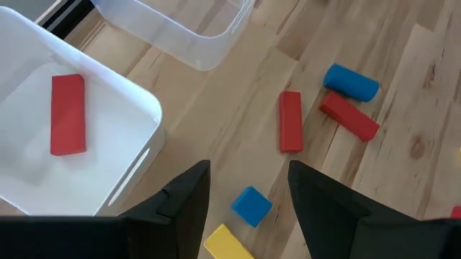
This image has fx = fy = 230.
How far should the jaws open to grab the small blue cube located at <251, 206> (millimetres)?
34 millimetres
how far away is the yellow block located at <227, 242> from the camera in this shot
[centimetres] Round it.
25 centimetres
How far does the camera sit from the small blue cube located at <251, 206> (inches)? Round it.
10 inches
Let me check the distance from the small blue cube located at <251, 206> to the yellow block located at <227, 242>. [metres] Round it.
0.05 metres
